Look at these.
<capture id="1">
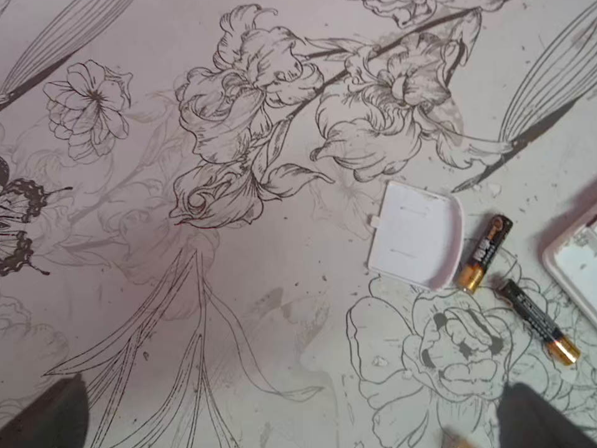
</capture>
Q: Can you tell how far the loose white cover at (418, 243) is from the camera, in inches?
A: It's 9.1in away.
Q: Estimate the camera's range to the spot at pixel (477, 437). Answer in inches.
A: Estimated at 8.5in.
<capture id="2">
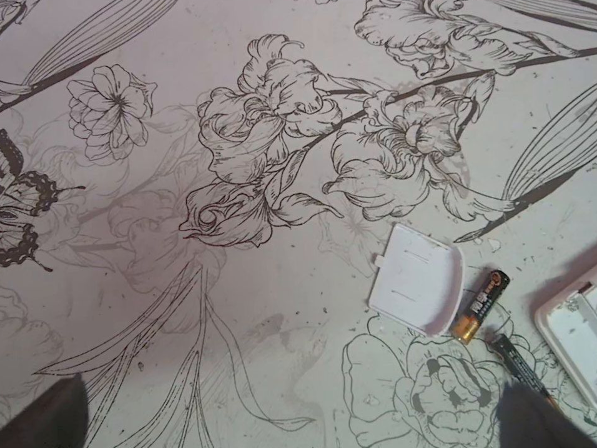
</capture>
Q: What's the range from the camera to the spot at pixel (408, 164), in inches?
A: That's 10.3in.
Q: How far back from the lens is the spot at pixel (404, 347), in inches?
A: It's about 9.3in away.
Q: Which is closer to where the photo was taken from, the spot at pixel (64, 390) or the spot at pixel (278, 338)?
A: Pretty sure it's the spot at pixel (64, 390).
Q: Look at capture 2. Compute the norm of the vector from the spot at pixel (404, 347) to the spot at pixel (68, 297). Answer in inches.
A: Looks like 7.1in.
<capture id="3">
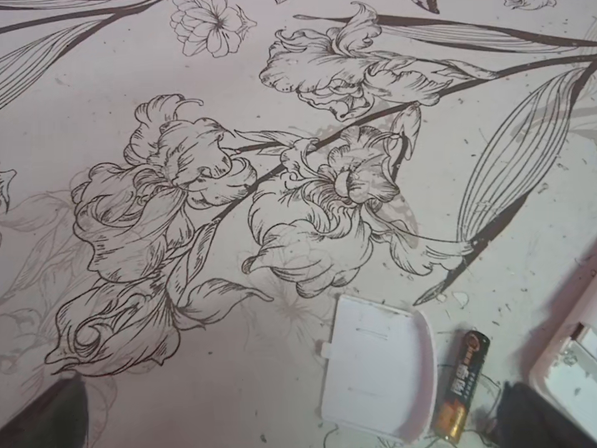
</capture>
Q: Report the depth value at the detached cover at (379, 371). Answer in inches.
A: It's about 7.4in away.
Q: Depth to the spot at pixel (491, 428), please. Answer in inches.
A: It's 7.4in away.
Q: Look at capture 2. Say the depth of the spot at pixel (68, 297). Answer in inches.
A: Its depth is about 8.9in.
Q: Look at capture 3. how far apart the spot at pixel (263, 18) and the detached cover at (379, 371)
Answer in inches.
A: Approximately 8.6in.
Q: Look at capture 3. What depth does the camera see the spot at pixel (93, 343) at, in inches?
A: Roughly 7.1in.
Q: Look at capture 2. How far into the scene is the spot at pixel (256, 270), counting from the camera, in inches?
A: Somewhere near 9.4in.
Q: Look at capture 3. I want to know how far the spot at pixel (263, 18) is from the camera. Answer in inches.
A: Maybe 10.9in.
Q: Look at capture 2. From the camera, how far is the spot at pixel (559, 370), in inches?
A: It's 9.5in away.
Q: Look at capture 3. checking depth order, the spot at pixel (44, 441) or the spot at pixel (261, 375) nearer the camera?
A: The spot at pixel (44, 441) is nearer the lens.
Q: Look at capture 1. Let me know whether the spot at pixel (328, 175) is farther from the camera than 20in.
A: no
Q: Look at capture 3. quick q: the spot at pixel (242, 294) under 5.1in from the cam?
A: no
